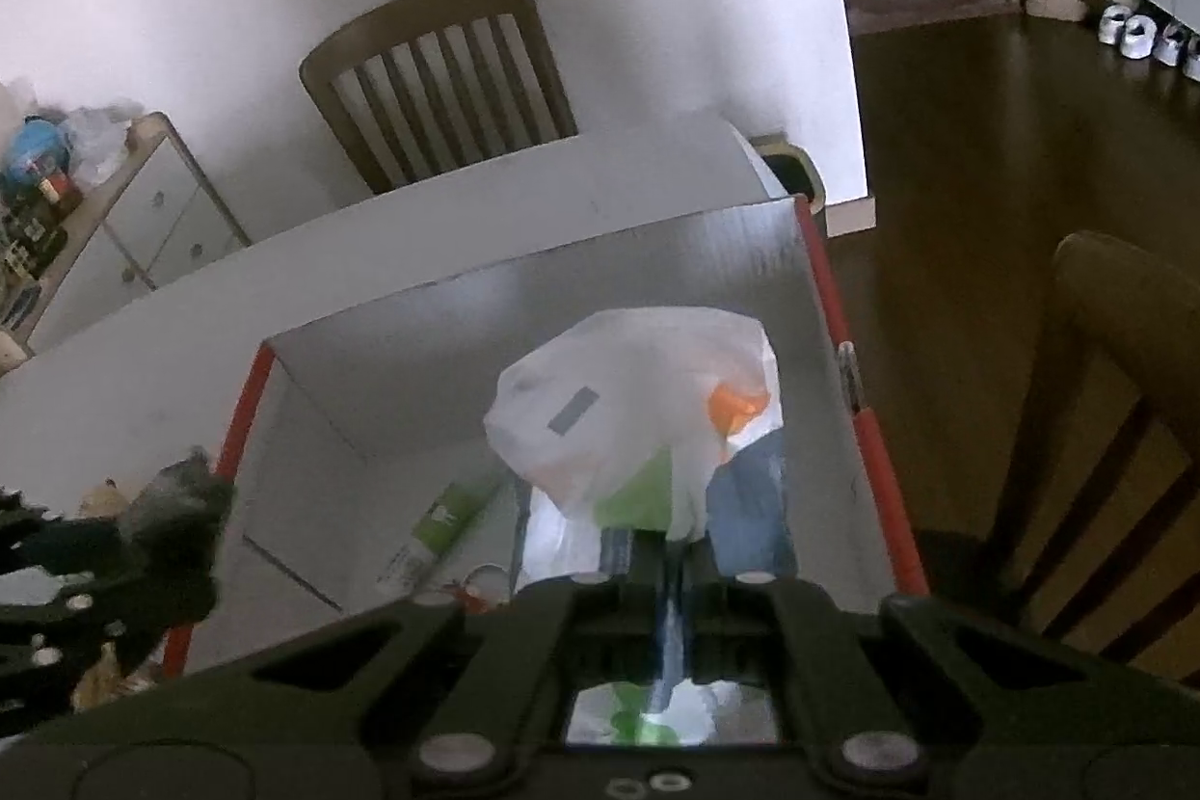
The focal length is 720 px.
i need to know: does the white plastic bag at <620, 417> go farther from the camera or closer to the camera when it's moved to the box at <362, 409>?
farther
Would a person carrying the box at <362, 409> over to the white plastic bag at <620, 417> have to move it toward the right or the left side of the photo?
right
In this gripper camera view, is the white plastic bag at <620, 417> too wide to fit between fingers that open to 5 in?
No
